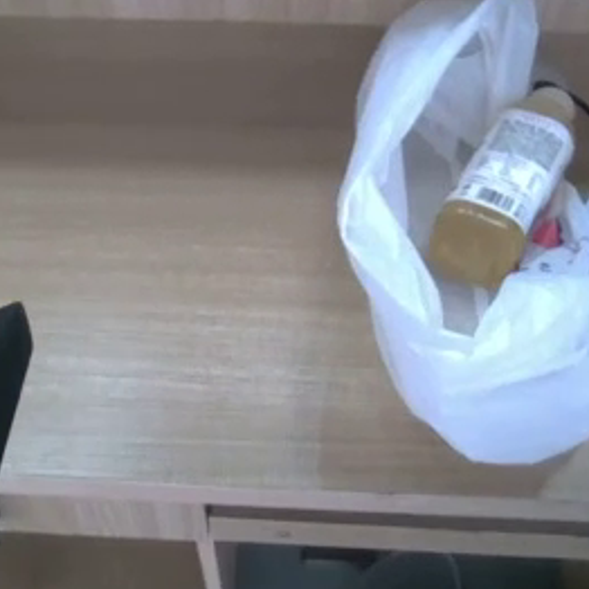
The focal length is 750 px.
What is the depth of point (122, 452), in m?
0.399
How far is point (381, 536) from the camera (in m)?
0.480
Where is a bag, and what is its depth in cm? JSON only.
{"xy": [493, 365], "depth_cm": 31.5}
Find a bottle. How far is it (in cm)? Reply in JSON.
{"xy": [497, 203], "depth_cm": 43.1}
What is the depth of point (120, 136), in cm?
53.9
